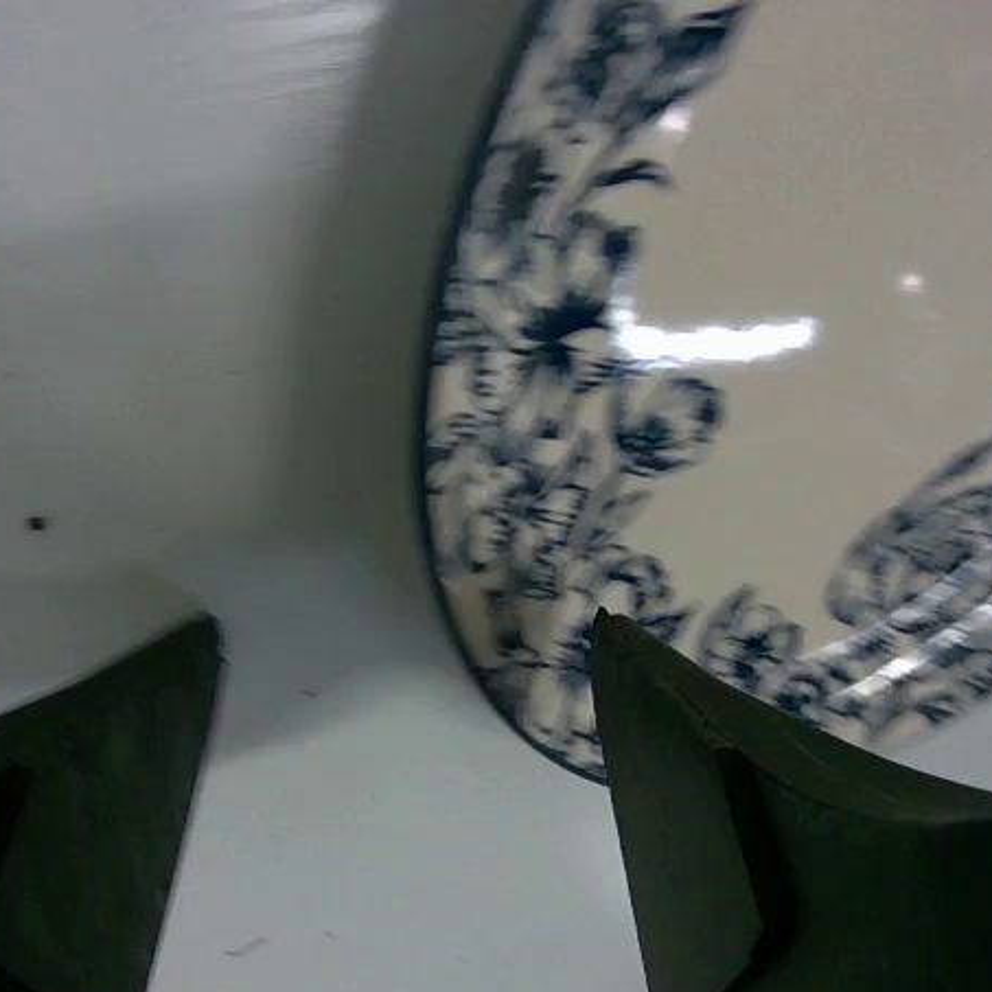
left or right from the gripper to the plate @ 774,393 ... right
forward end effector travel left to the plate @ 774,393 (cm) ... 3.9
